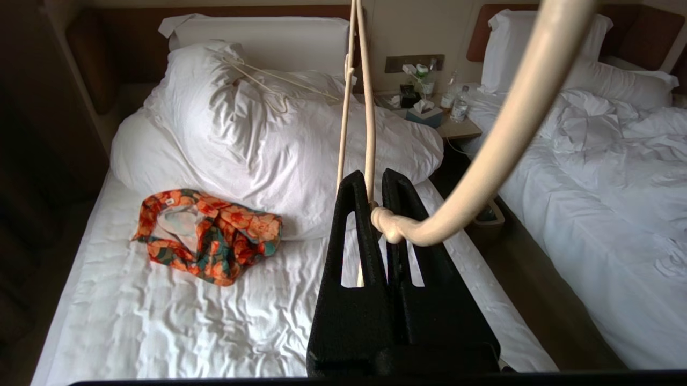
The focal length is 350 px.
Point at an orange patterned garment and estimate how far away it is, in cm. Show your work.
Location: (208, 237)
Opposite edges: (194, 274), (218, 199)
Size in pixels = sqrt((218 - 194)^2 + (274 - 199)^2) = 79 px
Physical size: about 22.3 cm
Distance = focal length * physical size / size in pixels = 350 * 22.3 / 79 = 98.8 cm
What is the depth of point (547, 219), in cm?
140.3
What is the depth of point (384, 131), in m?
1.168
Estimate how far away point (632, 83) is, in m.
1.792
